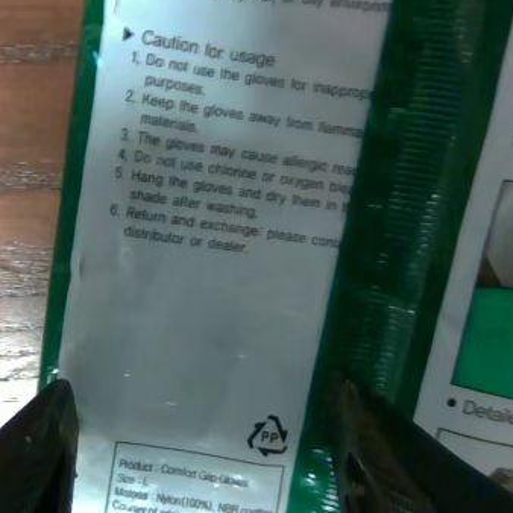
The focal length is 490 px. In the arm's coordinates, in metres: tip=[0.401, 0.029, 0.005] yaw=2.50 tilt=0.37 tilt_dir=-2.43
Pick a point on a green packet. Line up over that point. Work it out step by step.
Green packet: at (210, 272)
Where the gripper would land: (188, 417)
Offset right in the picture: about 0.003 m
Offset up in the picture: about 0.029 m
Picture right, in the arm's axes = (cos(yaw), sin(yaw)) = (cos(2.50), sin(2.50)) = (-0.801, 0.598)
Picture up, in the arm's axes = (-sin(yaw), cos(yaw)) = (-0.598, -0.801)
Move = offset right * picture right + offset up * picture up = 0.003 * (-0.801, 0.598) + 0.029 * (-0.598, -0.801) = (-0.020, -0.021) m
New position = tip + move = (0.401, 0.029) + (-0.020, -0.021) = (0.381, 0.008) m
Length of the move = sqrt((-0.020)^2 + (-0.021)^2) = 0.029 m
Lined up already (within 0.02 m)? 0.029 >= 0.02, so no
